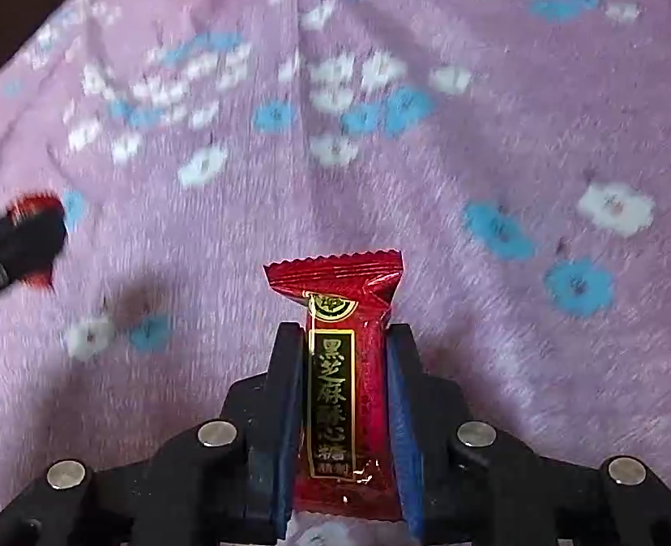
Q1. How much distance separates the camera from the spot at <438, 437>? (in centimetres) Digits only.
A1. 8.4

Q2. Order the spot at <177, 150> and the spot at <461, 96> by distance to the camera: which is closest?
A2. spot at <461, 96>

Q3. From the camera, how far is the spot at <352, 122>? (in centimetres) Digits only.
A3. 21.7

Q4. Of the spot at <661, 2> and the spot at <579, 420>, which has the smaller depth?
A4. spot at <579, 420>

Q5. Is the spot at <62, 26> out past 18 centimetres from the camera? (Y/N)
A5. Y

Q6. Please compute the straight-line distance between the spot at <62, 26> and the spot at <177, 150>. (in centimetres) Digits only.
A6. 36.2

